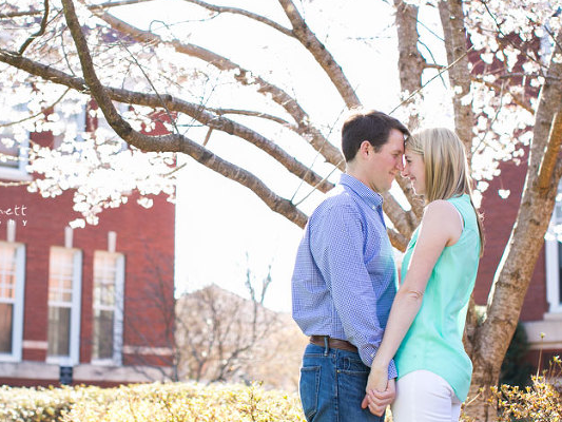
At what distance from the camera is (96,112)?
32.3ft

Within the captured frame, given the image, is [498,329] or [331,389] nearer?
[331,389]

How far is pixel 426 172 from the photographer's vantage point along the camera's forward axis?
12.3ft

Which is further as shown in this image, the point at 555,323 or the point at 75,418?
the point at 555,323

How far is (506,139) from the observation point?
33.1ft

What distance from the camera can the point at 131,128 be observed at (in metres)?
5.39

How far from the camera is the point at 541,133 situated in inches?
293

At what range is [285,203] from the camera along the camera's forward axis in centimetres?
668

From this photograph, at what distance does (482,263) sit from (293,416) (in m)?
12.5

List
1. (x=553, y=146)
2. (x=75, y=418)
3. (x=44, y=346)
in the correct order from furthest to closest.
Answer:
(x=44, y=346) → (x=75, y=418) → (x=553, y=146)

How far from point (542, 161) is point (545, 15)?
5.94 ft

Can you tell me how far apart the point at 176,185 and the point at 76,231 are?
1034 cm

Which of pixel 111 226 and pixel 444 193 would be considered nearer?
pixel 444 193

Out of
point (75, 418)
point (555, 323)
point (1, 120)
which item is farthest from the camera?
point (555, 323)

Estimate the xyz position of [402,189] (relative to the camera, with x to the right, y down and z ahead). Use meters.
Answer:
(0.95, -0.17, 7.31)

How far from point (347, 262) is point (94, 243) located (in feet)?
58.7

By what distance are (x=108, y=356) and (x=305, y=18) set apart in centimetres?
1500

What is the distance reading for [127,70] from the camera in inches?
289

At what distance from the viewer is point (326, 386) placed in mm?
3582

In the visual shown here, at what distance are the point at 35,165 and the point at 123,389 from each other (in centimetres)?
269

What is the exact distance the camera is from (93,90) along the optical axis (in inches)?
206

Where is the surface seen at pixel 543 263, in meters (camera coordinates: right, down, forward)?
(4.89, 0.97, 17.31)

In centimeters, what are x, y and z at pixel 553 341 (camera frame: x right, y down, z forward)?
(489, 234, 1670)
